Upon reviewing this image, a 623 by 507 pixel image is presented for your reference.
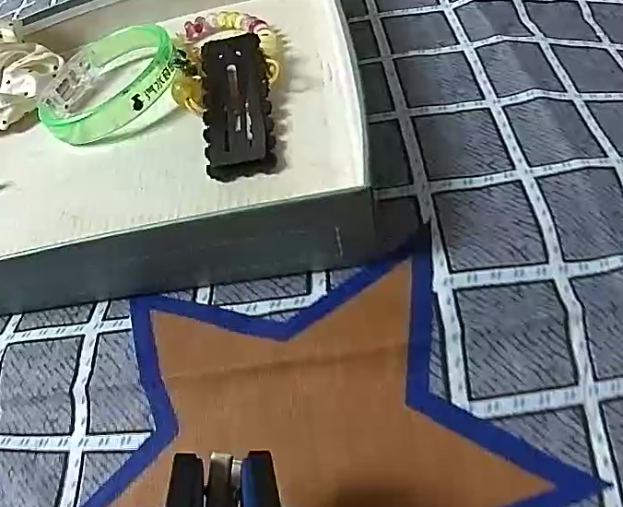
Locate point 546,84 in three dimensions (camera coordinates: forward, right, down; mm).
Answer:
(230, 106, -77)

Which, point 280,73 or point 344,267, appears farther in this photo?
point 280,73

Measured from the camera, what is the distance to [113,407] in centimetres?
16.9

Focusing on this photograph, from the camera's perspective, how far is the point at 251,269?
183mm

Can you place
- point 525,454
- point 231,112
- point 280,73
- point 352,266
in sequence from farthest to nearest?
1. point 280,73
2. point 231,112
3. point 352,266
4. point 525,454

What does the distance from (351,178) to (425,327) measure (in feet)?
0.223

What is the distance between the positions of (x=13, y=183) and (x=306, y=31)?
0.167 metres

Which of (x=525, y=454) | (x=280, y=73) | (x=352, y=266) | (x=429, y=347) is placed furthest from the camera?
(x=280, y=73)

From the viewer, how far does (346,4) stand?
0.298 meters

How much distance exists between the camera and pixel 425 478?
0.463 ft

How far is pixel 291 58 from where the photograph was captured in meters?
0.267

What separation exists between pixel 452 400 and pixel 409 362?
0.017 m

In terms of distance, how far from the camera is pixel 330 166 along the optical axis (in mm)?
216

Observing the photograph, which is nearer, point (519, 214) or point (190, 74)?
point (519, 214)

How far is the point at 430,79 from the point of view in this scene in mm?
242

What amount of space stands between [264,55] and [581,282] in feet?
0.547

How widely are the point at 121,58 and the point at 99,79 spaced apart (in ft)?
0.065

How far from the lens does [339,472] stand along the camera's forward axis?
0.146 metres

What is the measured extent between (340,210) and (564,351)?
7.9 centimetres

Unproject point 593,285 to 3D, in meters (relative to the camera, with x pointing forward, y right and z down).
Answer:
(0.167, 0.091, 0.007)

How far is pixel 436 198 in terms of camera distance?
0.200 meters

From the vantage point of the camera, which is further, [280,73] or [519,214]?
[280,73]

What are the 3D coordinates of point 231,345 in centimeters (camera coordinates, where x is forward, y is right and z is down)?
(17.4, -2.5, 2.9)
